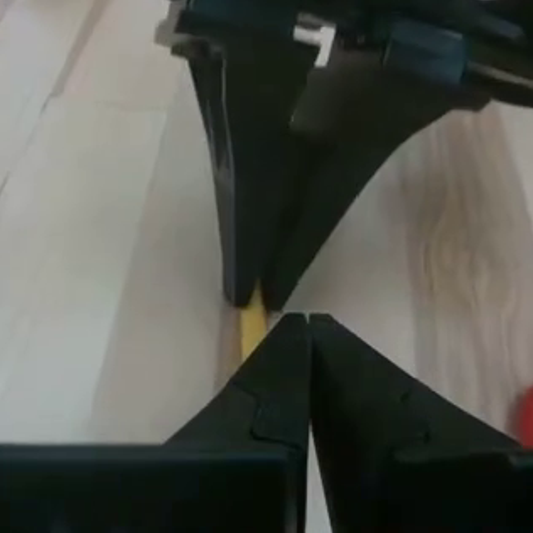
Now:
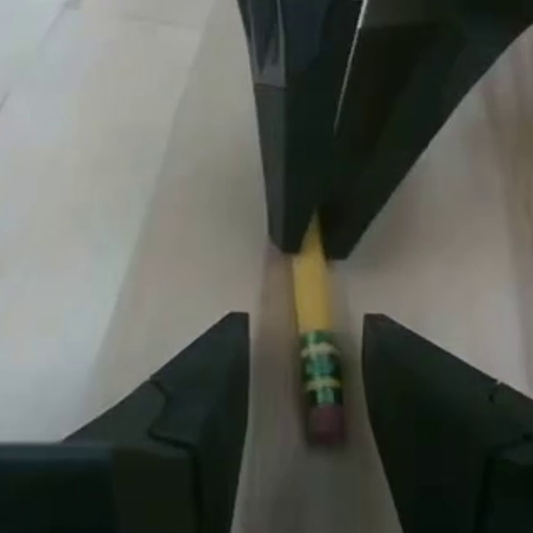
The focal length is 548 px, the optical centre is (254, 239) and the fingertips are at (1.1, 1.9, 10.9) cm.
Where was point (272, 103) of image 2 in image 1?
[227, 198]
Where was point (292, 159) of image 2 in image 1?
[239, 239]
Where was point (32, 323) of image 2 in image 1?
[41, 370]
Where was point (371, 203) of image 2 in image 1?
[300, 266]
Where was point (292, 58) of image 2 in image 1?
[239, 170]
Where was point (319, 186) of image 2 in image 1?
[258, 257]
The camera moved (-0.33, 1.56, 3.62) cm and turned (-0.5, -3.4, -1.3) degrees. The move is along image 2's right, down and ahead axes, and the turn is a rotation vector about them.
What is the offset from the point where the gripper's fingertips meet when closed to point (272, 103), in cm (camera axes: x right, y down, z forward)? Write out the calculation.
Same point in image 1: (227, 198)
Lens distortion: small
Corrected for the turn = (227, 198) rotated by (0.5, 3.4, 1.3) degrees = (261, 193)
Shift in y = 193 − 103 = 90 px
Pixels from centre = 193 − 239 = -46 px
Depth = (focal length × move down − pixels from centre × move ahead) / shift = (548 × 1.56 − (-46) × 3.62) / 90 = (854.88 − (-166.52)) / 90 = 1021.4 / 90 = 11.3 cm
Right of the camera = (x − centre x) × depth / focal length = (272 − 254) × 11.3 / 548 = 0.4 cm
Down from the camera = (y − centre y) × depth / focal length = (103 − 239) × 11.3 / 548 = -2.8 cm
Offset = (right, down, depth) − fingertips = (0.4, -2.8, 11.3) − (1.1, 1.9, 10.9) = (-0.7, -4.7, 0.4) cm
Between the fingers? no
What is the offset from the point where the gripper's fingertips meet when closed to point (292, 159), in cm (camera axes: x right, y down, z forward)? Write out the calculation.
Same point in image 1: (239, 239)
Lens distortion: small
Corrected for the turn = (239, 239) rotated by (0.5, 3.4, 1.3) degrees = (272, 234)
Shift in y = 234 − 159 = 75 px
Pixels from centre = 234 − 239 = -5 px
Depth = (focal length × move down − pixels from centre × move ahead) / shift = (548 × 1.56 − (-5) × 3.62) / 75 = (854.88 − (-18.1)) / 75 = 872.98 / 75 = 11.6 cm
Right of the camera = (x − centre x) × depth / focal length = (292 − 254) × 11.6 / 548 = 0.8 cm
Down from the camera = (y − centre y) × depth / focal length = (159 − 239) × 11.6 / 548 = -1.7 cm
Offset = (right, down, depth) − fingertips = (0.8, -1.7, 11.6) − (1.1, 1.9, 10.9) = (-0.3, -3.6, 0.7) cm
Between the fingers? no
